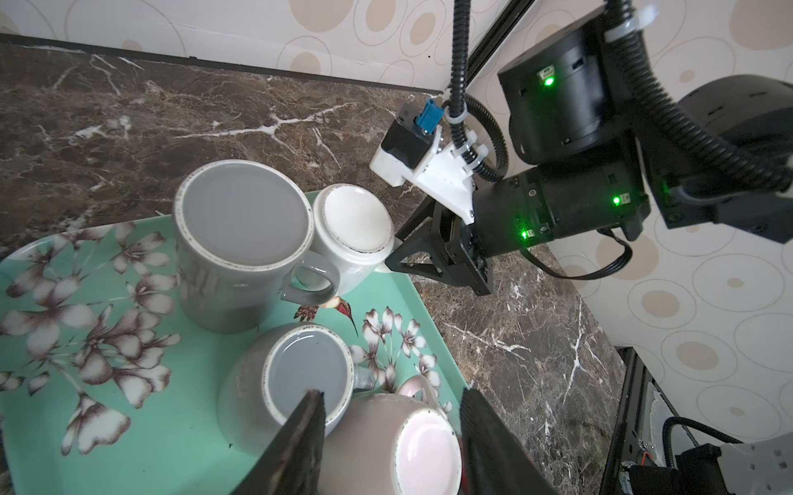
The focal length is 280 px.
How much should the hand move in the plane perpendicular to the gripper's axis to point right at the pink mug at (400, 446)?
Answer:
4 mm right / 82 mm down
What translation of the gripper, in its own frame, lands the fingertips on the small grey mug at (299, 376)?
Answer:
52 mm left / 41 mm down / 44 mm forward
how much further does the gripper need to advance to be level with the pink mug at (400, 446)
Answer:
33 mm
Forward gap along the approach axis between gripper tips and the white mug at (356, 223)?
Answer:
169 mm
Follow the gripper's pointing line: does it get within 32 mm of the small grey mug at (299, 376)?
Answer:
No
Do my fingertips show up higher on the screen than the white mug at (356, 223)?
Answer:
No
